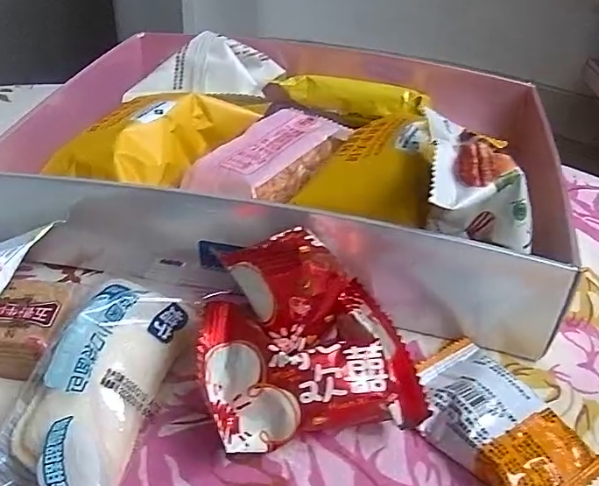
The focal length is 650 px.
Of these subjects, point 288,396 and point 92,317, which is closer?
point 288,396

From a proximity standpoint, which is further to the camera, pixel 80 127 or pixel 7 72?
pixel 7 72

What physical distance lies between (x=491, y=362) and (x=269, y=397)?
89 millimetres

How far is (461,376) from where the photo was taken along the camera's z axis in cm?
22.3

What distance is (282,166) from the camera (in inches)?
11.82

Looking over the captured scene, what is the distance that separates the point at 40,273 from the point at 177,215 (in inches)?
2.98

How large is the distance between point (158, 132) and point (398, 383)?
0.531 feet

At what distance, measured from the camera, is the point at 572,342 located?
261 millimetres

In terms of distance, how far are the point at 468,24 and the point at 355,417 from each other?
1117 mm

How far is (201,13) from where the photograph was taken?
854mm

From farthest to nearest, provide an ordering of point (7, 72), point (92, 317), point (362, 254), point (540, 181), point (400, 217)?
point (7, 72) → point (540, 181) → point (400, 217) → point (362, 254) → point (92, 317)

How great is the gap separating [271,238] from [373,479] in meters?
0.095

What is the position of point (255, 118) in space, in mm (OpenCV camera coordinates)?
(-21, -64, 330)

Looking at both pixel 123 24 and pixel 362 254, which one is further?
pixel 123 24

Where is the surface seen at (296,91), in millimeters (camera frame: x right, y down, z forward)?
(0, -84, 355)

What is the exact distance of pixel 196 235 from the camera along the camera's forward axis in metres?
0.249

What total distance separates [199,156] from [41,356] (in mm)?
138

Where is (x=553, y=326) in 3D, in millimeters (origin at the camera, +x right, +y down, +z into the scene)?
(98, 27, 236)

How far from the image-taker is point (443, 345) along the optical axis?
0.818ft

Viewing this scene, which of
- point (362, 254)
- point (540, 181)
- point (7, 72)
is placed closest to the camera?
point (362, 254)

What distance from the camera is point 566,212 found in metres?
0.253

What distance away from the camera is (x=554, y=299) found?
0.230m

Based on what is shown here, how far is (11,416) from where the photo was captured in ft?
0.624
